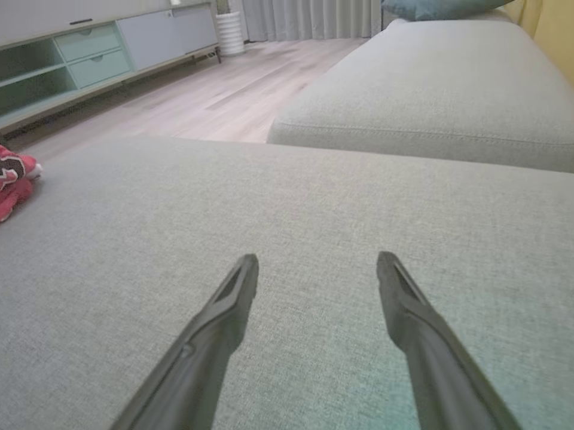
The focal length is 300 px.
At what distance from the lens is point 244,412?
0.129 metres

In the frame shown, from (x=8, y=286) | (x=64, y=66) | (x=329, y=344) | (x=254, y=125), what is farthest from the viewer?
(x=64, y=66)

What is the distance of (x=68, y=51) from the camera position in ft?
6.126

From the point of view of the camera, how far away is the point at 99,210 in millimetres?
303

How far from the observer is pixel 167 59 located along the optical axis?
2.470 m

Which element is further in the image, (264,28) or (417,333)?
(264,28)

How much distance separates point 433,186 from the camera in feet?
0.830

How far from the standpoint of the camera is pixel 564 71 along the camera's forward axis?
0.637 m

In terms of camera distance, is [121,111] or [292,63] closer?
[121,111]

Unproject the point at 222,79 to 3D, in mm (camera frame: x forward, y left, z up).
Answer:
(2430, 501, 1059)

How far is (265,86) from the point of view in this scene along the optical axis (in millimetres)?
2098

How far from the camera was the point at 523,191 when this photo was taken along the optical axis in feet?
0.758

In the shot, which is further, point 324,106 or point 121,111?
point 121,111

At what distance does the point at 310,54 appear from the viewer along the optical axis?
2.812 meters

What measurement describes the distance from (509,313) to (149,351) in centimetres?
19.7

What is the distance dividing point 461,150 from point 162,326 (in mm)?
450

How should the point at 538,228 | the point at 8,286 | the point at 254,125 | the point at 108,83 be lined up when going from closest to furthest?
1. the point at 538,228
2. the point at 8,286
3. the point at 254,125
4. the point at 108,83

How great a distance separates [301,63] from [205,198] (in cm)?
260.9

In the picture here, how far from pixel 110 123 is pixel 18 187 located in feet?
5.903

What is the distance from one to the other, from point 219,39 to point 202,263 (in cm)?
328.7

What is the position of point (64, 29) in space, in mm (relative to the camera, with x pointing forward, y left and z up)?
(1826, 1280, 1071)

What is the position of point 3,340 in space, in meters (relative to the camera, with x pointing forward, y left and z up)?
(0.194, 0.186, -0.082)
